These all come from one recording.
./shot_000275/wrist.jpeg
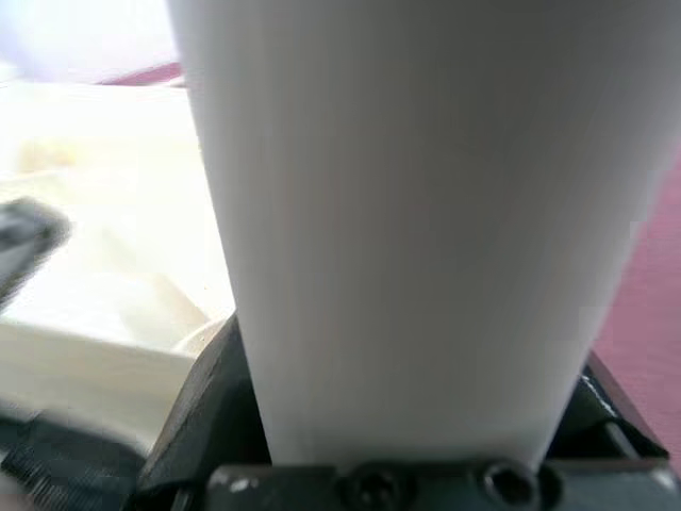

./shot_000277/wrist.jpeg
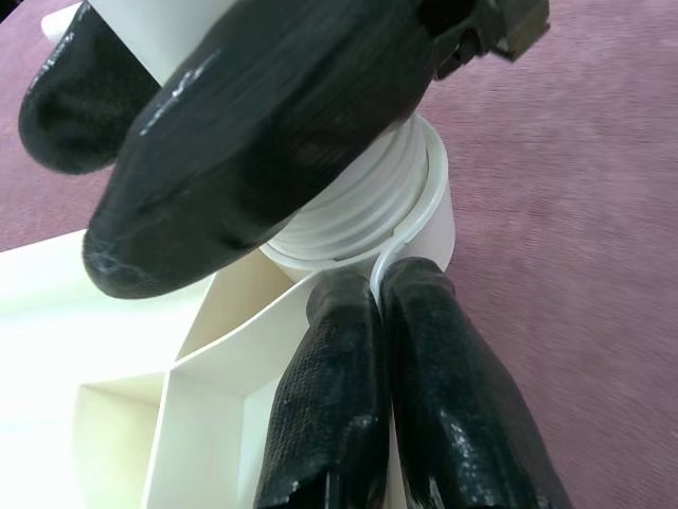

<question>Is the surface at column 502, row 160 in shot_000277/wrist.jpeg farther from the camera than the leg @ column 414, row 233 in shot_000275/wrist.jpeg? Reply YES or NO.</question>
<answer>YES</answer>
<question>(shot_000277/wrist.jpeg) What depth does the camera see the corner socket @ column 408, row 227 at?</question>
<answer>9.9 cm</answer>
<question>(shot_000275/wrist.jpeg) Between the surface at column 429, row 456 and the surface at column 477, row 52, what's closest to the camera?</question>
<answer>the surface at column 477, row 52</answer>
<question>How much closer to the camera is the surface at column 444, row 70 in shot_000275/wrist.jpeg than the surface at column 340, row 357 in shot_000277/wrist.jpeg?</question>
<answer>2.1 cm</answer>
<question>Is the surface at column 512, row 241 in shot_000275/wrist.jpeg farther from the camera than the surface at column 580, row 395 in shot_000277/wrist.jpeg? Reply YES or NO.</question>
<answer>NO</answer>
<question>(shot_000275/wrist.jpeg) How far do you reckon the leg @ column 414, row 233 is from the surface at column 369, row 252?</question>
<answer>0.6 cm</answer>
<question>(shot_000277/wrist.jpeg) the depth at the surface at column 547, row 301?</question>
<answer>14.9 cm</answer>
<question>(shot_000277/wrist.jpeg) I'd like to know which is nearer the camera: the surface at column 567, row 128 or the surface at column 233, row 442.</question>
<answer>the surface at column 233, row 442</answer>
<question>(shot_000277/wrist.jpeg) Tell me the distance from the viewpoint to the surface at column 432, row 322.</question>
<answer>6.6 cm</answer>
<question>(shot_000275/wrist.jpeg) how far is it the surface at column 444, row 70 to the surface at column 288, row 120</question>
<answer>1.6 cm</answer>
